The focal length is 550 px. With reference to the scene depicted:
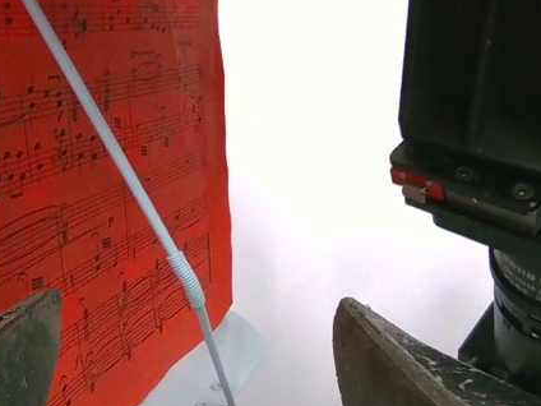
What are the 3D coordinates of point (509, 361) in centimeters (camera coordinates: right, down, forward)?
(10.2, 6.8, 24.1)

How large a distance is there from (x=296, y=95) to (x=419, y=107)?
45.2cm

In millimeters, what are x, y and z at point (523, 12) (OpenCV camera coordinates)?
(67, -50, 156)

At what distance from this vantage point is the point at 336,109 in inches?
24.74

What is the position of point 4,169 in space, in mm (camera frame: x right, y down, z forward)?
(-70, -9, 139)

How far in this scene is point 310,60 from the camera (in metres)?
0.62

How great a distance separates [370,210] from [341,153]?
75mm

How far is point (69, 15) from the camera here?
153 mm

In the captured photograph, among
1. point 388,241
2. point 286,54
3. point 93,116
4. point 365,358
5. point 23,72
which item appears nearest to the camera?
point 365,358

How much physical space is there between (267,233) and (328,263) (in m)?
0.08

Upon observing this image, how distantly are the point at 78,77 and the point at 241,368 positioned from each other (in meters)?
0.15

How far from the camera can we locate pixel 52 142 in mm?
155

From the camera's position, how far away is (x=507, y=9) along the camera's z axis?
0.16 m

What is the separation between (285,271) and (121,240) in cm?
51.3

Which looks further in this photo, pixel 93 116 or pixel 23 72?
pixel 93 116

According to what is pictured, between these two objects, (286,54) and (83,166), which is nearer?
(83,166)

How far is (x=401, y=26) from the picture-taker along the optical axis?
0.60 m

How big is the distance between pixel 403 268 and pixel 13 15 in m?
0.60

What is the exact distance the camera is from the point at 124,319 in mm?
195

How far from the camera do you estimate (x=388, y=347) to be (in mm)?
105

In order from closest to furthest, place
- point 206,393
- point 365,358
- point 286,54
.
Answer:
point 365,358 → point 206,393 → point 286,54

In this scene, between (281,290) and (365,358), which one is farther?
(281,290)

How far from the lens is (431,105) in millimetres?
186
